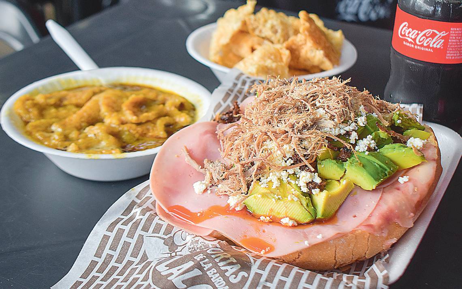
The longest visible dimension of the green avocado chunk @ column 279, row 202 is 4.4 centimetres.
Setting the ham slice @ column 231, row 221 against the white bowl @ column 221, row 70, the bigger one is the white bowl.
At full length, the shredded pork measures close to 12.5 centimetres.
